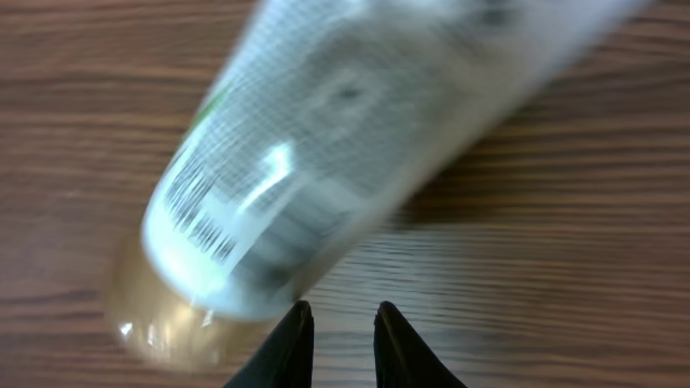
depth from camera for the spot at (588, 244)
107 millimeters.
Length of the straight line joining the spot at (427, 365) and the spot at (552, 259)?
73 millimeters.
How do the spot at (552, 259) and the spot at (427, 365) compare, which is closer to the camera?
The spot at (427, 365).
